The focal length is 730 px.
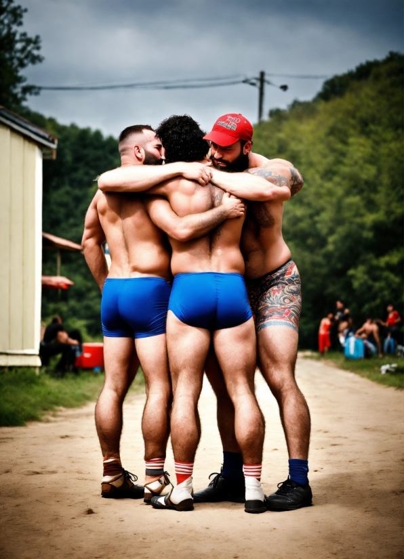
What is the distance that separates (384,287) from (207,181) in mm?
28973

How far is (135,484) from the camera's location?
523 cm

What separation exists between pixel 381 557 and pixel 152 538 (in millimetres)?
1130

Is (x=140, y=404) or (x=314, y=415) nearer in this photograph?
(x=314, y=415)

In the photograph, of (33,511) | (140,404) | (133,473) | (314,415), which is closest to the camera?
(33,511)

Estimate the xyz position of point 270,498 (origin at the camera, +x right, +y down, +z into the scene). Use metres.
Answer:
(0.41, 1.32, 4.42)

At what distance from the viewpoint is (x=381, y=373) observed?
1515 centimetres

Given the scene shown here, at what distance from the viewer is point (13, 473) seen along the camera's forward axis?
550cm

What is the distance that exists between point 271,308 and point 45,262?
119 ft

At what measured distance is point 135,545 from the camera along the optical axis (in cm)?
357

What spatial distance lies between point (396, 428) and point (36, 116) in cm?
3750

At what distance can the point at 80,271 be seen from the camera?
4881cm

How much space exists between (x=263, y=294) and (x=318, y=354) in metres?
25.7

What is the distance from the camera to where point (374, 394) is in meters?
11.6

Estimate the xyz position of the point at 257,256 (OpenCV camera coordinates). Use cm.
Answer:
(36, -15, 482)

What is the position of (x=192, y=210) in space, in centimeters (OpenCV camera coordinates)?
(-6, -42, 453)

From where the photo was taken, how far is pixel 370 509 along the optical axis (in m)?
4.26

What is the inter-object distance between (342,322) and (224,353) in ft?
66.3

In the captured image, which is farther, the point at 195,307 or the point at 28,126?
the point at 28,126

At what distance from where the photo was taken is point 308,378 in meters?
16.1

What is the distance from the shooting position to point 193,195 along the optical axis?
14.9ft

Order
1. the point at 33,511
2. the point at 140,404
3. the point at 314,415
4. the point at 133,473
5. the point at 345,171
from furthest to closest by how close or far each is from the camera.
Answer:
the point at 345,171, the point at 140,404, the point at 314,415, the point at 133,473, the point at 33,511

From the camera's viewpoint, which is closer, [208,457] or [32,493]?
[32,493]
